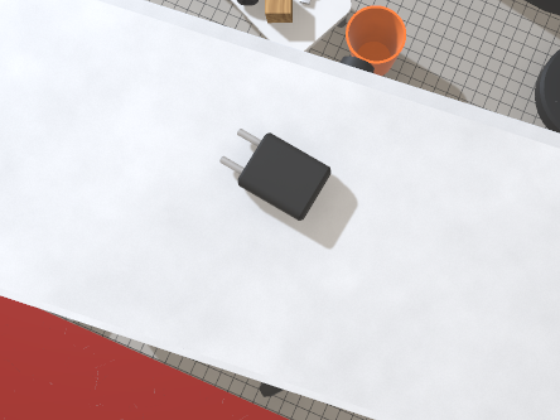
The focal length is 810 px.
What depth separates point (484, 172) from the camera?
47.0 centimetres

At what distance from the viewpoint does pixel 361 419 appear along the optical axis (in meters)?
0.942

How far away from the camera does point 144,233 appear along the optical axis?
0.481 metres

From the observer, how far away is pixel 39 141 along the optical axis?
494 mm

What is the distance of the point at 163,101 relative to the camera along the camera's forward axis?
0.492 m

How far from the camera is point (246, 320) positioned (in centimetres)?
46.9

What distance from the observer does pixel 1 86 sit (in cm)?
50.1

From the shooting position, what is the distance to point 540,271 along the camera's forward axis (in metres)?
0.459
